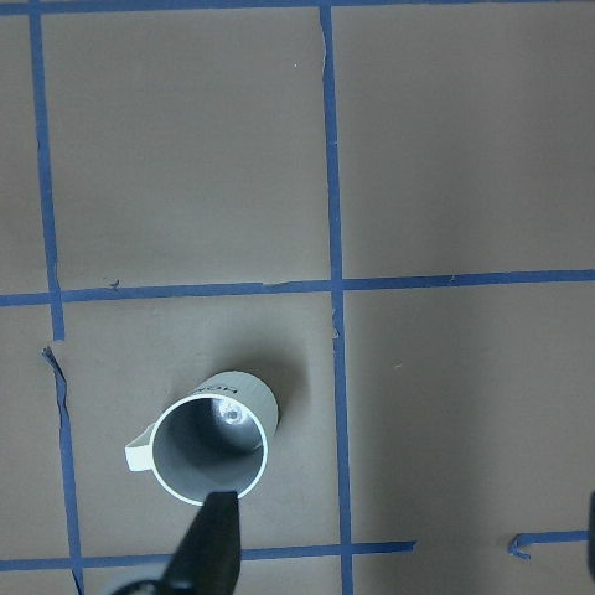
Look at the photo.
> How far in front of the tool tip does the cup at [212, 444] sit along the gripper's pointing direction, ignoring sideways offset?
Roughly 33.1 centimetres ahead of the tips.
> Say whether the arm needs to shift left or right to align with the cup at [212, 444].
Confirmed: left.
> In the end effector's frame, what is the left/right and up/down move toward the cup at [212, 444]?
Move 14.8 centimetres to the left and 10.7 centimetres down.
